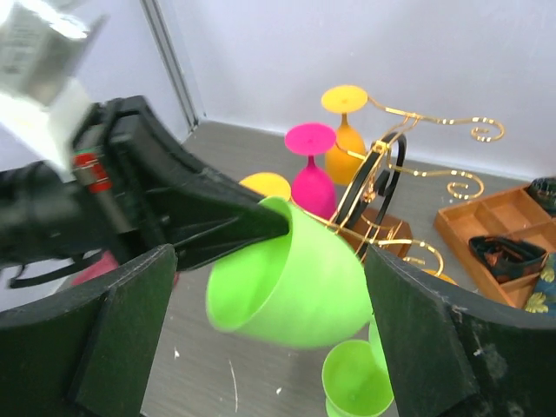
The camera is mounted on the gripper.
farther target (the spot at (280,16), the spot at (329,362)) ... The spot at (280,16)
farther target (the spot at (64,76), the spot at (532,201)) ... The spot at (532,201)
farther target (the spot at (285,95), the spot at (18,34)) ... The spot at (285,95)
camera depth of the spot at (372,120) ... 813mm
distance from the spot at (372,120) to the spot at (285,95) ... 226mm
